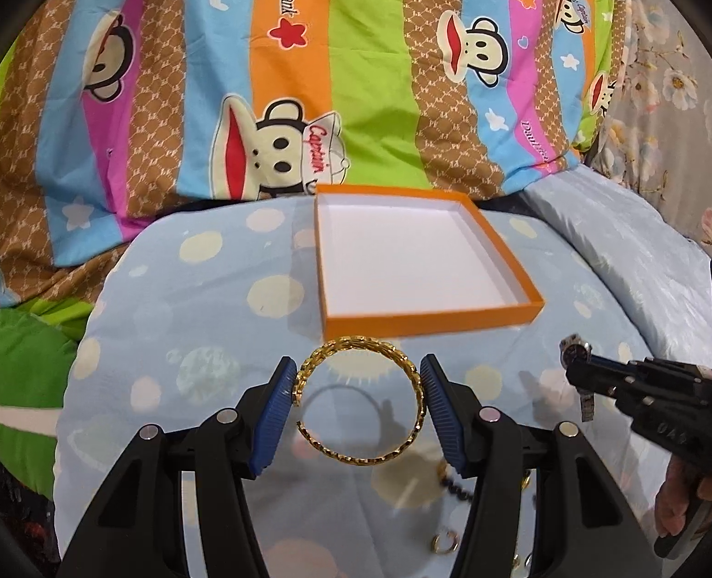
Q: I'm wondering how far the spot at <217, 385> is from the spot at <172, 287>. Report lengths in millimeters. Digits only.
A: 117
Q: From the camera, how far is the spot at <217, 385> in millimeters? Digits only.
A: 175
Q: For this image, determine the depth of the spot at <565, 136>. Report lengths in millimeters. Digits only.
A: 534
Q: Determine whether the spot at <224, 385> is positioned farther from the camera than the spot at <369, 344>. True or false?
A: true
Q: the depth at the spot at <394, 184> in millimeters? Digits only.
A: 437
